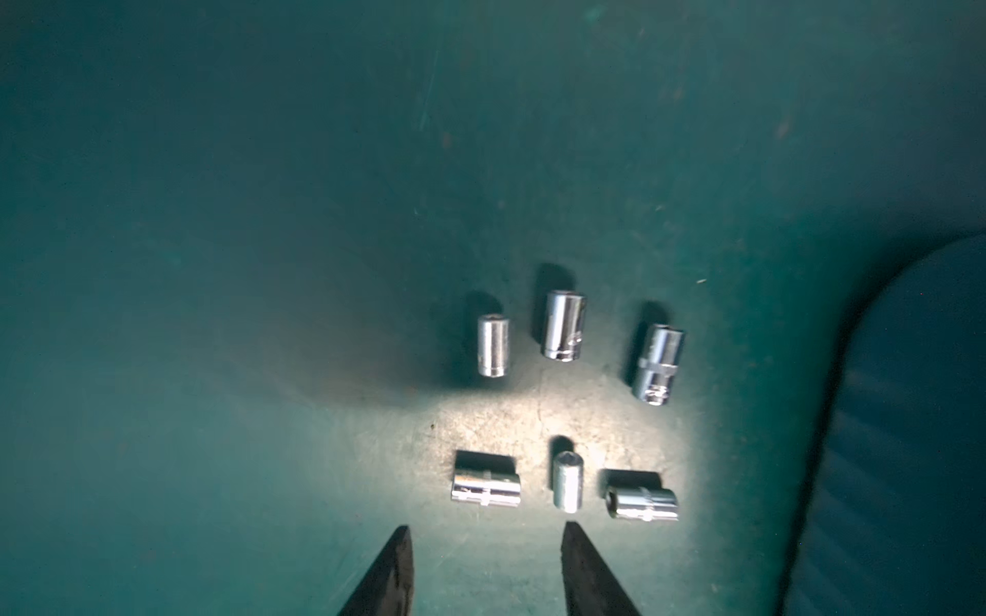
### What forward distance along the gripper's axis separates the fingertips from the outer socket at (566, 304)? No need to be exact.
4 cm

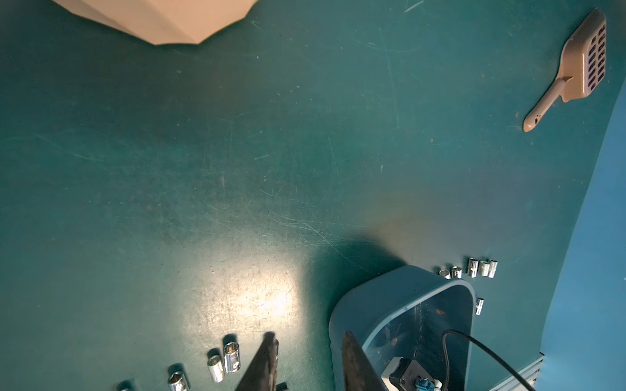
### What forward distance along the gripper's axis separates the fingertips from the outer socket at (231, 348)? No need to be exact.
6 cm

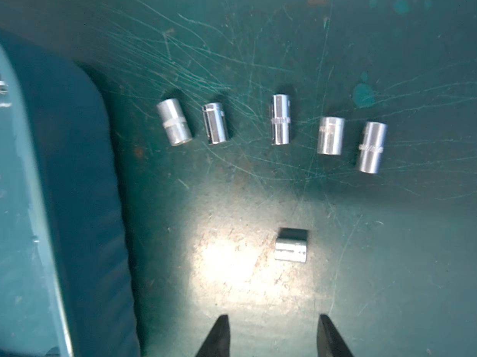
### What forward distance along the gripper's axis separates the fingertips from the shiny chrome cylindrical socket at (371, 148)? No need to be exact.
7 cm

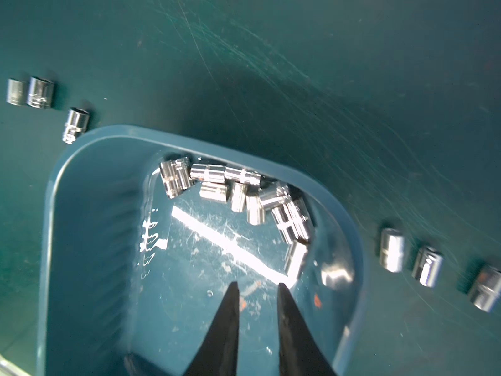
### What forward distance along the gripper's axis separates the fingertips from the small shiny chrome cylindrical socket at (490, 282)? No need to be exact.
3 cm

